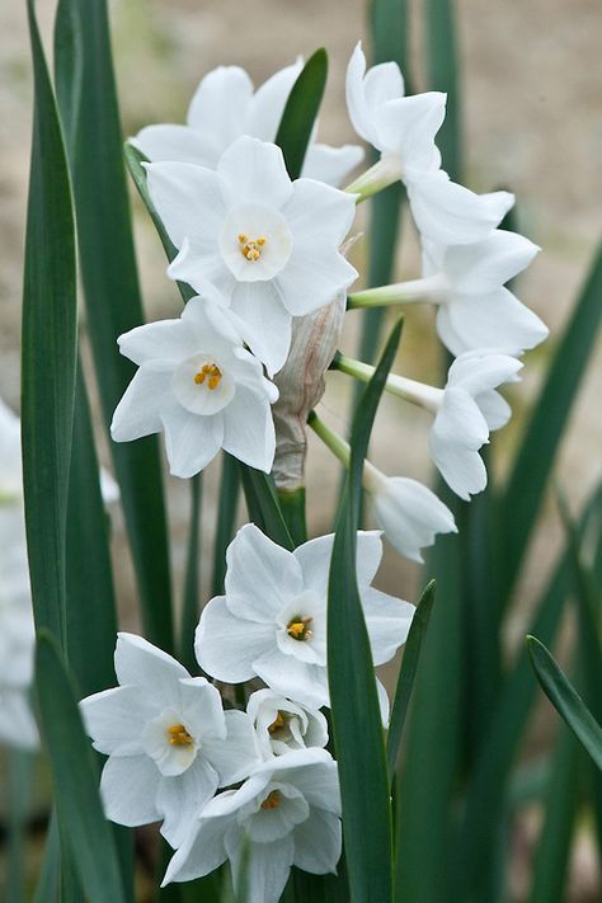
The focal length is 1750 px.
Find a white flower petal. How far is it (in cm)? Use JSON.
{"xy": [454, 210], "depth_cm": 32.0}
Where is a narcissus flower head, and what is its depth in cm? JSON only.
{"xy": [257, 239], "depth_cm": 31.1}
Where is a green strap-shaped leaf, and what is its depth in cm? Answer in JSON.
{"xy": [407, 675], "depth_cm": 31.5}
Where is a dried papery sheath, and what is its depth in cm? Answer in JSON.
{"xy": [302, 389], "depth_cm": 32.4}
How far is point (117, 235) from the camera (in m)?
0.39
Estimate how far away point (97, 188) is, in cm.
39.3
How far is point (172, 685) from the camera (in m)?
0.31
